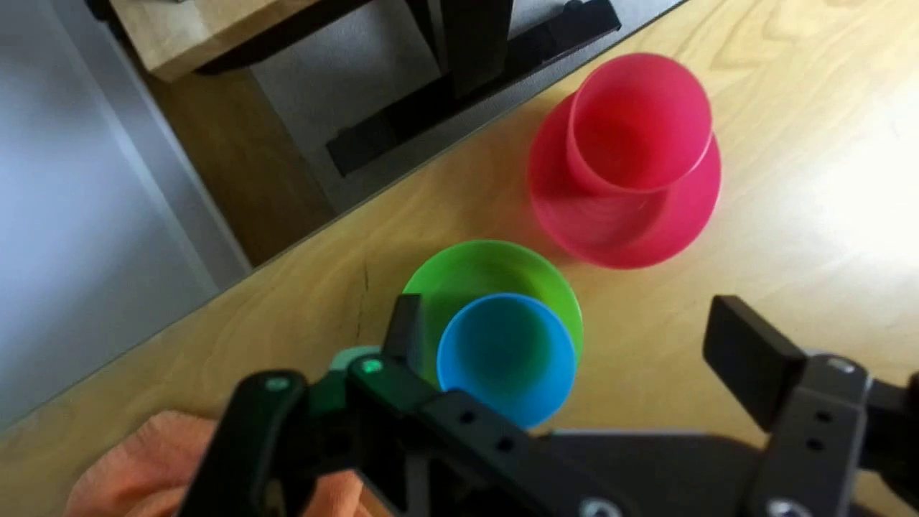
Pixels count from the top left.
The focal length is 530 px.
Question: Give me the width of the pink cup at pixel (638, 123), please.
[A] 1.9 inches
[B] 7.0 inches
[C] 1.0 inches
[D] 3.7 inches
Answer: D

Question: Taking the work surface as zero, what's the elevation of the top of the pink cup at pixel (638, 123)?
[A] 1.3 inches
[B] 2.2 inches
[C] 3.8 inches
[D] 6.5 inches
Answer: B

